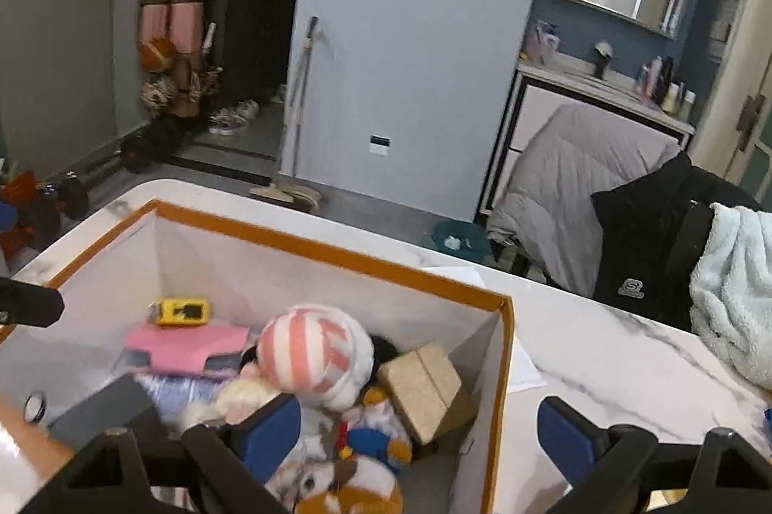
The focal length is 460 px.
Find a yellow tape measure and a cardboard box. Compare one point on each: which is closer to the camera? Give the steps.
Yellow tape measure: at (181, 311), depth: about 33.1 cm
Cardboard box: at (426, 386), depth: about 28.8 cm
Depths: 28.8 < 33.1
Closer: cardboard box
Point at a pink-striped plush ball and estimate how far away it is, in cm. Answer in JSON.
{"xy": [316, 349], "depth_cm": 25.6}
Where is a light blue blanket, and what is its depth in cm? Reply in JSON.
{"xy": [769, 292], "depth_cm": 46.4}
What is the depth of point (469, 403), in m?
0.29
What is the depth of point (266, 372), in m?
0.26
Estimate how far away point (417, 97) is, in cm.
169.0
